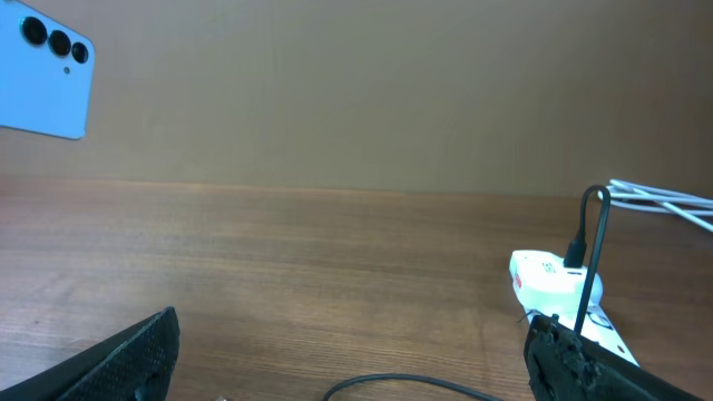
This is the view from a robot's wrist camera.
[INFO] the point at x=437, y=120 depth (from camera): 57.6 cm.
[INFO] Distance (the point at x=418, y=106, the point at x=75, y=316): 51.3 cm.
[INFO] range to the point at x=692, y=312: 35.9 cm.
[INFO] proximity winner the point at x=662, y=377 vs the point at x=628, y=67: The point at x=662, y=377.
